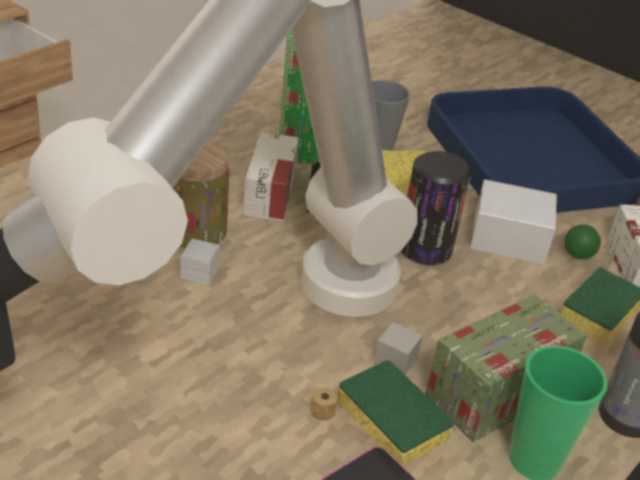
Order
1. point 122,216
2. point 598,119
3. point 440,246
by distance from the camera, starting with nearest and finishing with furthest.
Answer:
point 122,216 → point 440,246 → point 598,119

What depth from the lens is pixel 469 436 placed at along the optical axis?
34.06 inches

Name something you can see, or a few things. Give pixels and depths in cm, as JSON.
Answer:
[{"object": "ball", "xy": [582, 241], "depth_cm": 108.7}, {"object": "cup", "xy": [551, 416], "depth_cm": 77.6}]

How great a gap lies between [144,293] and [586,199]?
58.5 cm

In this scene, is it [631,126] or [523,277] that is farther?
[631,126]

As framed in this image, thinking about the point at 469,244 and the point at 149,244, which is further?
the point at 469,244

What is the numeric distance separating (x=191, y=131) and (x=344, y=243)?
31.9 centimetres

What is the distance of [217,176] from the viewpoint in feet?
3.294

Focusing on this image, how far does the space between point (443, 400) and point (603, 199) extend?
45.8 centimetres

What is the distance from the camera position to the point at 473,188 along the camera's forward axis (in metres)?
1.218

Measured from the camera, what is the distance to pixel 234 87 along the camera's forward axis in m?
0.672

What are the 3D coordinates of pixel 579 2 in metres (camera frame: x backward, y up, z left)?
(-1.545, 0.401, -0.438)

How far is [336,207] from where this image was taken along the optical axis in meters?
0.933

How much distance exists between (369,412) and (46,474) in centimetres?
29.1

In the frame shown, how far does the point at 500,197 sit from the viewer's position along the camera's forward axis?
3.633 feet

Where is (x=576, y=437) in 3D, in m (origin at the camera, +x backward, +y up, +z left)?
(-0.800, -0.173, -0.224)

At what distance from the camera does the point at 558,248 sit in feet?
3.705

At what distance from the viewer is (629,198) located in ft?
3.990
